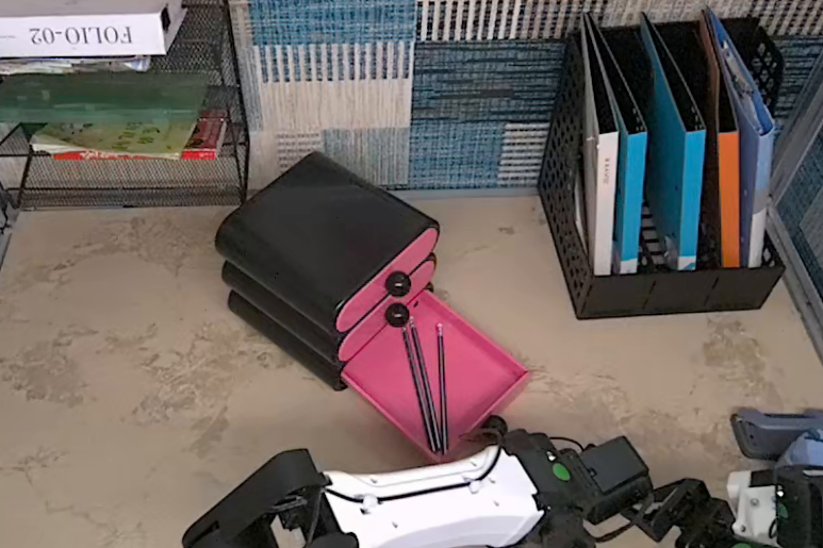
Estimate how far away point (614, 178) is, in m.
0.910
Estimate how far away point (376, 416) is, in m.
0.960
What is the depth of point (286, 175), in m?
1.011
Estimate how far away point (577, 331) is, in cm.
107.1
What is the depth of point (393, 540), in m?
0.534
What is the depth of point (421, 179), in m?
1.255
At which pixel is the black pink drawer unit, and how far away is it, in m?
(344, 294), 0.884 m
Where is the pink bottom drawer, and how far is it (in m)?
(481, 372), 1.019 m
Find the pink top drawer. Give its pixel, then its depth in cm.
(397, 269), 92.4 cm
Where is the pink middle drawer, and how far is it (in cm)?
(371, 324), 94.9 cm
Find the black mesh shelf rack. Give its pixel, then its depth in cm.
(167, 129), 104.3 cm
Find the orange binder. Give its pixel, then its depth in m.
(721, 171), 0.919 m
